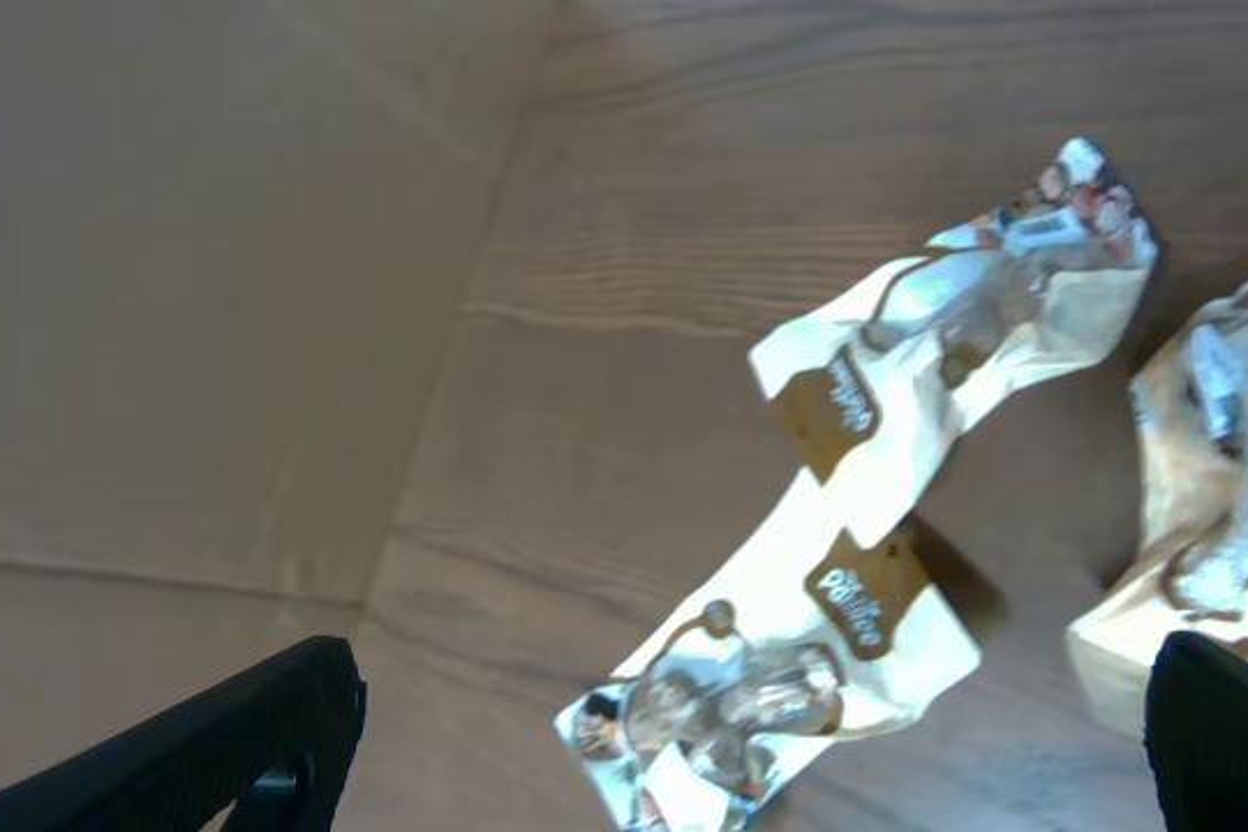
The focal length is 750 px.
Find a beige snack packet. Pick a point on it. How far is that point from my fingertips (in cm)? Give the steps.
Where the fingertips would meet: at (707, 682), depth: about 9.5 cm
Beige snack packet: at (994, 313), depth: about 39.2 cm
Ahead = object depth - fingertip depth = 39.2 - 9.5 = 29.7 cm
Right of the fingertips: about 14.8 cm
Down from the fingertips: about -8.8 cm
Distance = sqrt(ahead^2 + right^2 + down^2) = sqrt(29.7^2 + 14.8^2 + (-8.8)^2) = 34.3 cm
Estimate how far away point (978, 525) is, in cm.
39.4
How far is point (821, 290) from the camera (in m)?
0.482
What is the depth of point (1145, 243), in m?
0.351
